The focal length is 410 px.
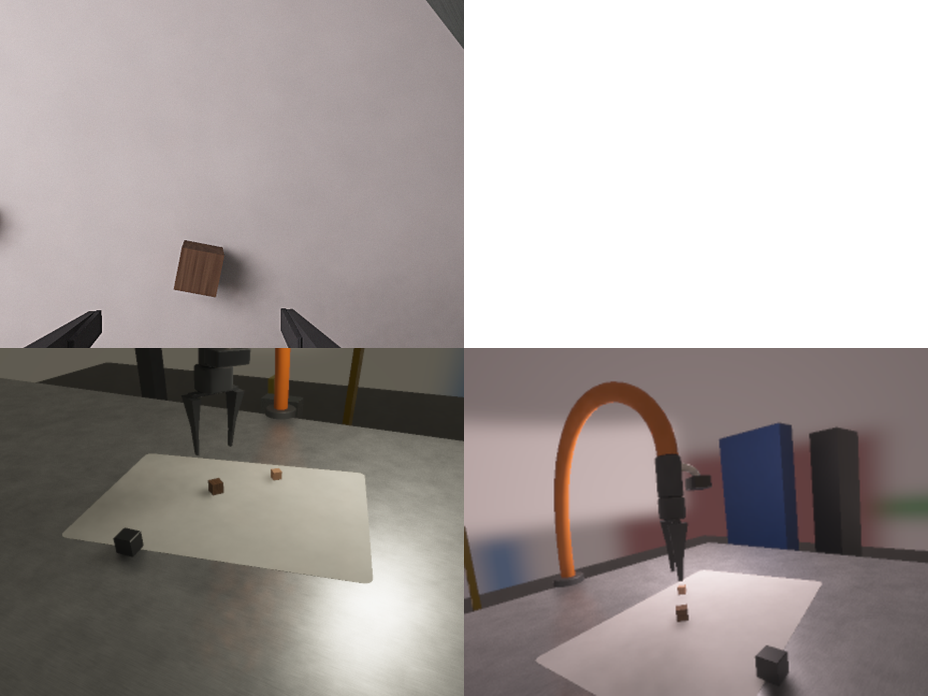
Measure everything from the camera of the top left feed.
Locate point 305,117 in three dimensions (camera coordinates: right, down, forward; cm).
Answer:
(4.4, -3.3, 24.7)

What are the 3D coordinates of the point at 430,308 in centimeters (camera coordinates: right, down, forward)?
(12.2, 8.3, 25.3)

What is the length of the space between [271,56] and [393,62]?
0.07m

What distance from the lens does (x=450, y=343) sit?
10.00 inches

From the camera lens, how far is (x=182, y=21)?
243 millimetres

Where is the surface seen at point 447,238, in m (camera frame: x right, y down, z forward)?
(0.132, 0.039, 0.253)

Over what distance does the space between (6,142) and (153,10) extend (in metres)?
0.11

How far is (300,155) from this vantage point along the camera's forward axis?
0.812 feet

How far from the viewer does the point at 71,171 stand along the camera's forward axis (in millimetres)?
240

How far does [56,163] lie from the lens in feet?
0.79

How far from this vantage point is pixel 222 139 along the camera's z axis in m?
0.24

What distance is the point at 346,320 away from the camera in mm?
250

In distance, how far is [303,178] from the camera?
248 mm

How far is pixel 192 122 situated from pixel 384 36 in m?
0.13

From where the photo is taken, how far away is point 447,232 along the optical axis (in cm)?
25.3
